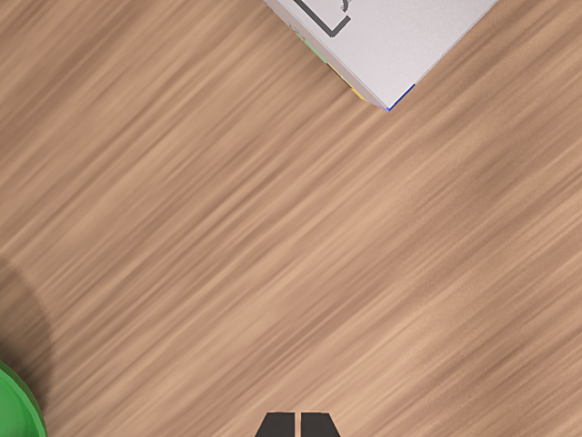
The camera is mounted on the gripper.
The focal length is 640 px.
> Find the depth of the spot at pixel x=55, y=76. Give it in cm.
29.6
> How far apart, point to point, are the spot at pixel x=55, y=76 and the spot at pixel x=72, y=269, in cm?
9.2
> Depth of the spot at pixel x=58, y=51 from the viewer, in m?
0.293
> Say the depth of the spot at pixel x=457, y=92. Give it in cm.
29.5
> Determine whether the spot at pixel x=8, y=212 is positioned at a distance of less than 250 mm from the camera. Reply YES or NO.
NO
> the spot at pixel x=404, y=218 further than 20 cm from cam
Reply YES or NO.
YES
